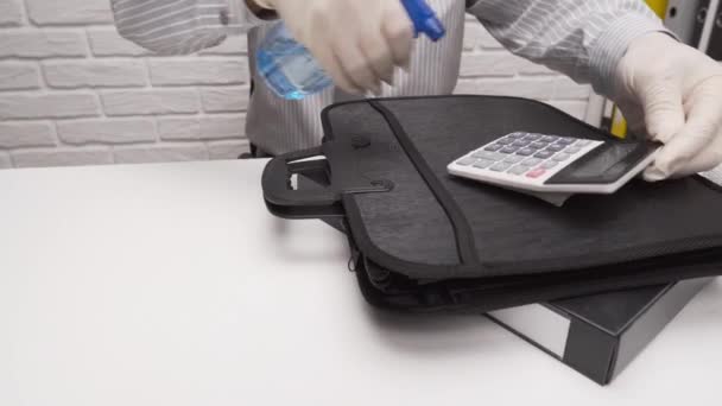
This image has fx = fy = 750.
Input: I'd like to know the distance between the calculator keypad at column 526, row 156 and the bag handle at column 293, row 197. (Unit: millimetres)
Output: 195 mm
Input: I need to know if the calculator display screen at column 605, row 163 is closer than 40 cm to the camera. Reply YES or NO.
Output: NO
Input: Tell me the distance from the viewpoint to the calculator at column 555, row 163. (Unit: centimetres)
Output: 59.3 cm
